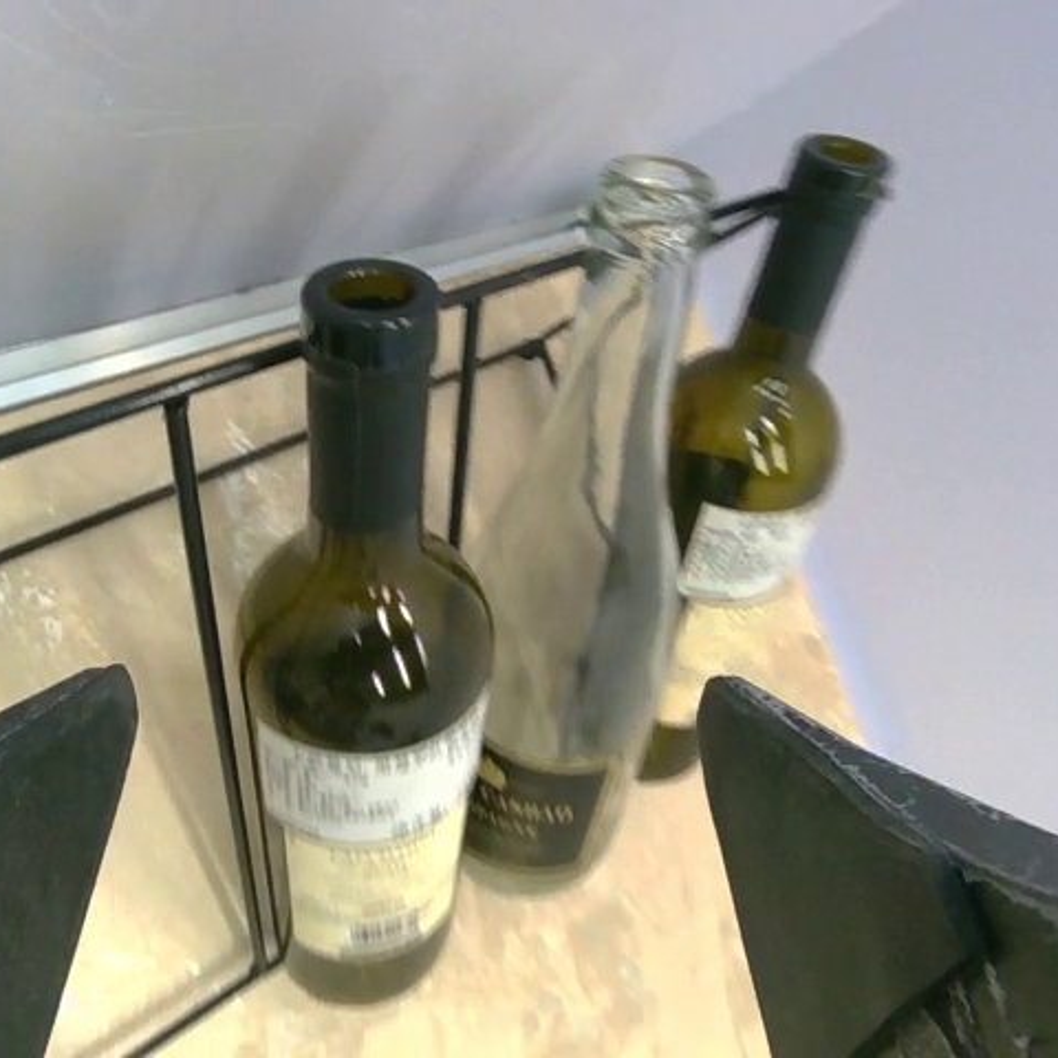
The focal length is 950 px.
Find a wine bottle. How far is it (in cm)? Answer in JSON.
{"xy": [369, 629], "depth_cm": 24.2}
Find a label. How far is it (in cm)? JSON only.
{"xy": [743, 549], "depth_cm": 35.1}
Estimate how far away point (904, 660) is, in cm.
57.4
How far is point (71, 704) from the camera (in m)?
0.12
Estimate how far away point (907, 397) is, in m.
0.52
